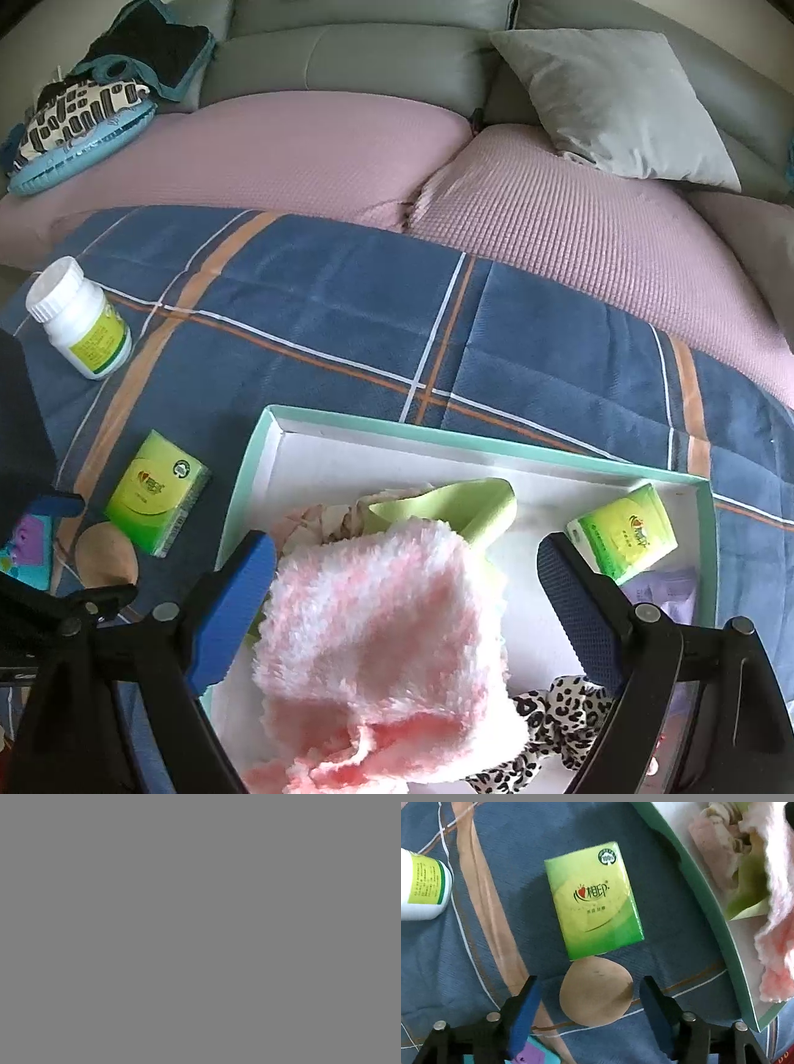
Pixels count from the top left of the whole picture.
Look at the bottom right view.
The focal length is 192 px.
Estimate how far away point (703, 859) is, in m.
0.120
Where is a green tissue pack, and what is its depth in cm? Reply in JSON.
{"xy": [592, 900], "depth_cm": 10.8}
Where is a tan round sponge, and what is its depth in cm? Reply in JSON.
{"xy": [596, 992], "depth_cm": 11.7}
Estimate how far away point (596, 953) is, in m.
0.111
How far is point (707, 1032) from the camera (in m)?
0.060
